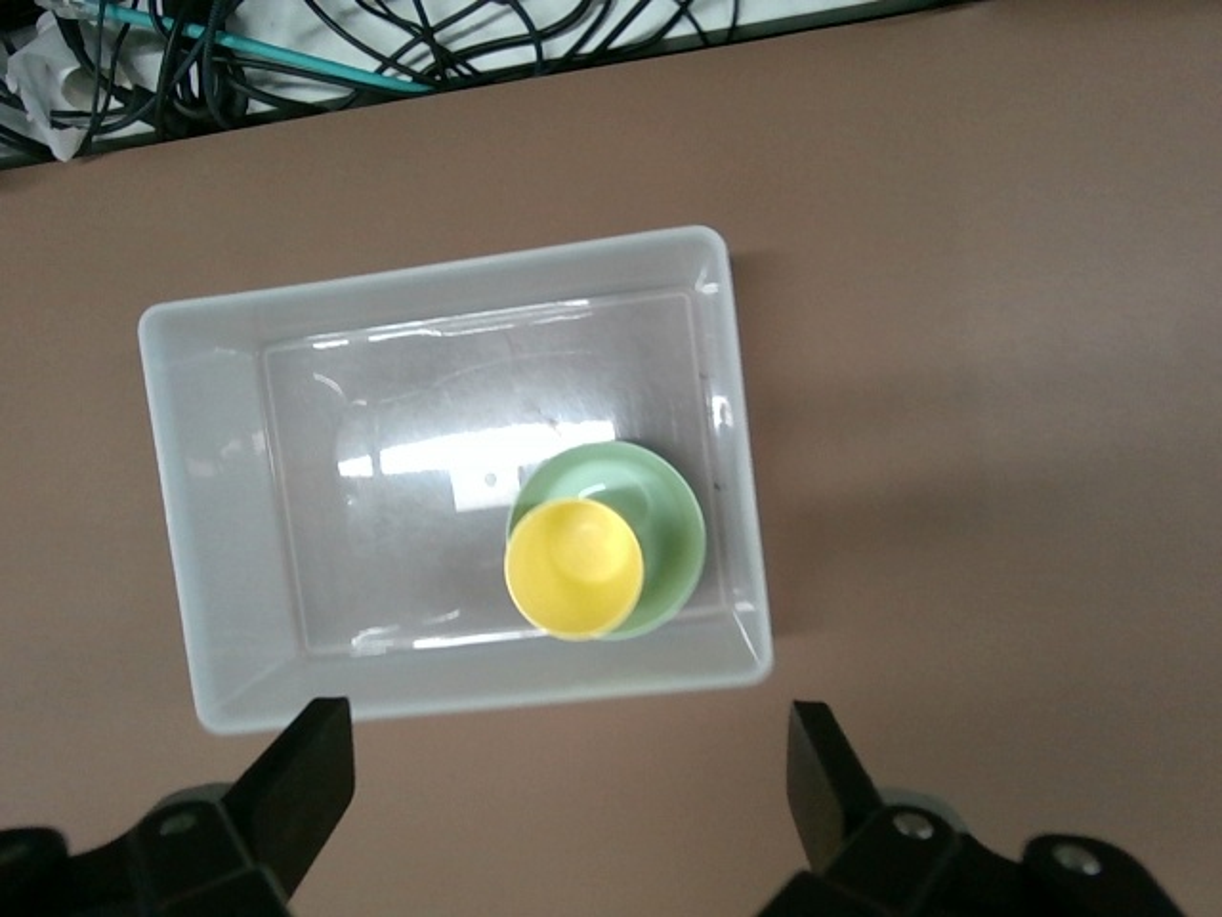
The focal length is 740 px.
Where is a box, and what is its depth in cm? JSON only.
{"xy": [210, 535], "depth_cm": 43.7}
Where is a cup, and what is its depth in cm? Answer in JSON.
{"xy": [571, 566], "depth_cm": 41.3}
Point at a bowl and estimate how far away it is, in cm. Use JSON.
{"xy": [665, 516], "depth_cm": 44.6}
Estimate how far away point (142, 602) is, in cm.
51.3
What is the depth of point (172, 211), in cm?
49.9
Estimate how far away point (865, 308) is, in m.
0.474
